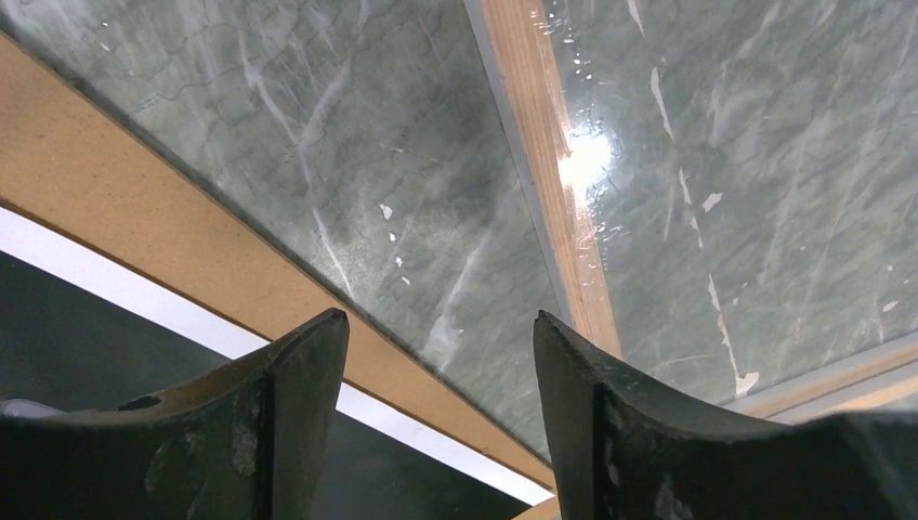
1. Check: the brown backing board @ [87, 181] lies to the left of the end effector? Yes or no?
yes
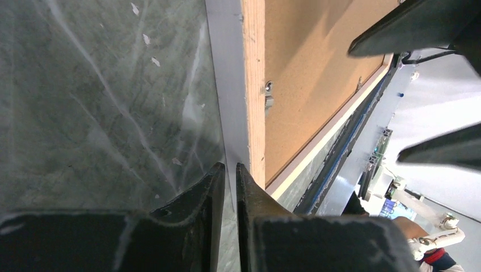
2. Check: the plain brown fibreboard backing board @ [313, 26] lies to the left of the end effector? Yes or no?
no
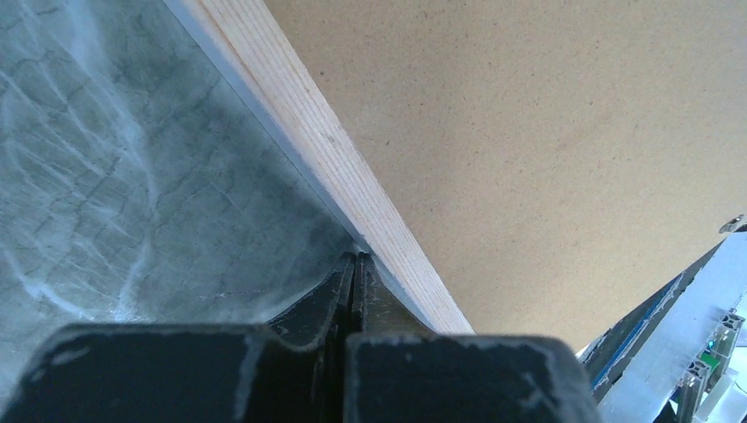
3. Check: the brown backing board @ [543, 116] lies to the left of the end effector? Yes or no?
no
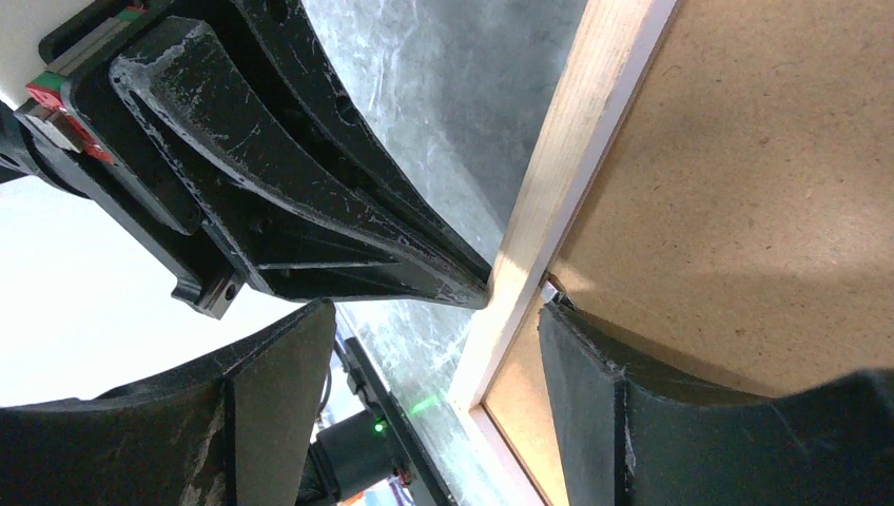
4. Check: the plain brown fibreboard backing board @ [727, 250] lies to the left of the end effector? Yes or no?
no
